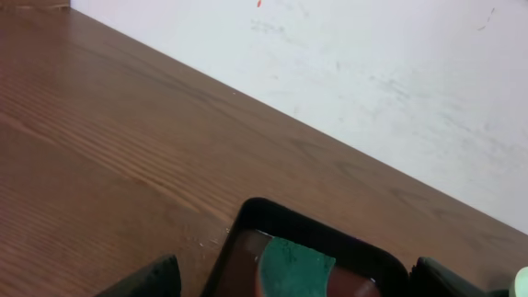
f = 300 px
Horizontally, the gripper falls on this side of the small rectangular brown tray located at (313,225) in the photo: left
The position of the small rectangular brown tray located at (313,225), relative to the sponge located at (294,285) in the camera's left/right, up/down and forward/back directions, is 1.8 cm to the right, 4.2 cm up and 4.3 cm forward.
